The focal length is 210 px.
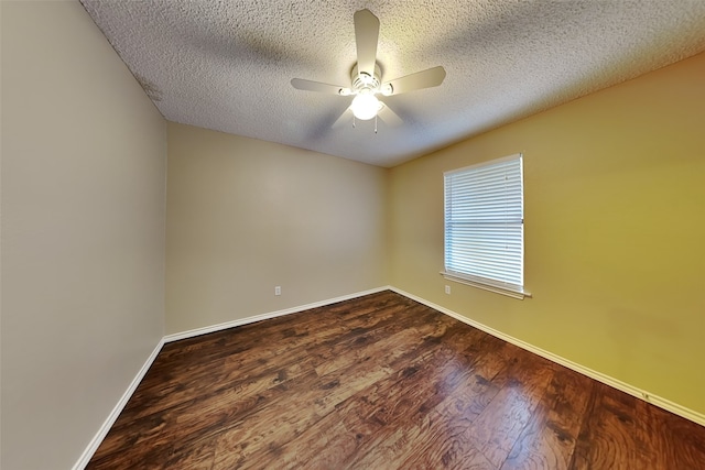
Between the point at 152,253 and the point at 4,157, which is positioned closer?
the point at 4,157

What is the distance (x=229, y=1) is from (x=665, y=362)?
347 cm

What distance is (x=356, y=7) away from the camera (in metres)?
1.09

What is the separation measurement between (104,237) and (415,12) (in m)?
2.17

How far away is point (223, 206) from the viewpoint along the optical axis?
2.50 m

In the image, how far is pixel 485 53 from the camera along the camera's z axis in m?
1.37

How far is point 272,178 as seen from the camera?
2811mm

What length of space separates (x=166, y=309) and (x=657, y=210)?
4278 mm

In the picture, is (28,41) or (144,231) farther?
(144,231)

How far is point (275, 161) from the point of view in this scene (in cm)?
282

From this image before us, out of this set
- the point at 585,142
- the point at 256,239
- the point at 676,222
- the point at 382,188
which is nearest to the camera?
the point at 676,222

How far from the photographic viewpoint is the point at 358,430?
1297mm

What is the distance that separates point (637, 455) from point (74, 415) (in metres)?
2.94

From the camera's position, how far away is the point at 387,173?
3975 mm

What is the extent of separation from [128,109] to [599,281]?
3.86m

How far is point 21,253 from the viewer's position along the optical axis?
0.80m

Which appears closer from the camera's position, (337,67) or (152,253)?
(337,67)

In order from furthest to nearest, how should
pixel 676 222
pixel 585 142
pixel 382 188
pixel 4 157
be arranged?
pixel 382 188 > pixel 585 142 > pixel 676 222 > pixel 4 157

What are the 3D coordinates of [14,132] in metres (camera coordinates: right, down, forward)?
(-1.24, -0.38, 0.78)

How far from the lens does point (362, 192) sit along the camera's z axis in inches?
144

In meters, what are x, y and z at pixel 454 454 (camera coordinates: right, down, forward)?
(0.56, 1.21, 1.17)

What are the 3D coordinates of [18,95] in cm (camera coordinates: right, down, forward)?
(-125, -52, 79)

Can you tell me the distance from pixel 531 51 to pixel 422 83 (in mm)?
735
